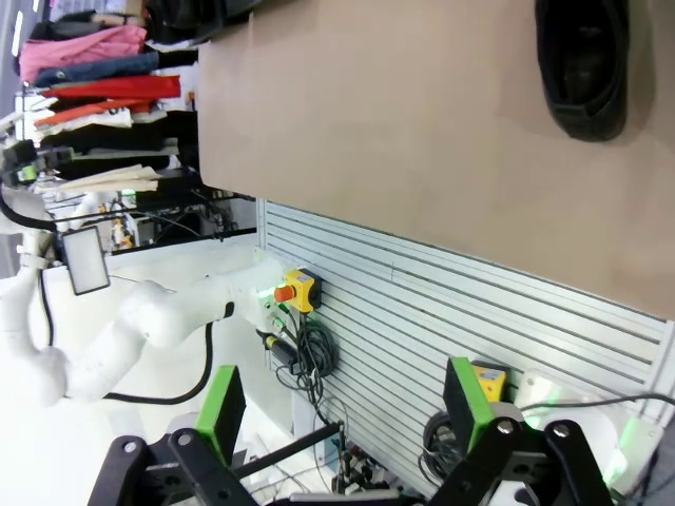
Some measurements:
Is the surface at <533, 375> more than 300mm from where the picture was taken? Yes
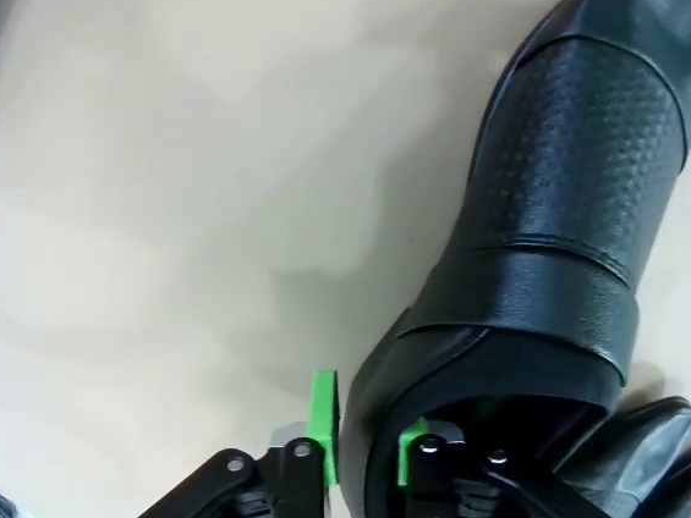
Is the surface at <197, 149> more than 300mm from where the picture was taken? No
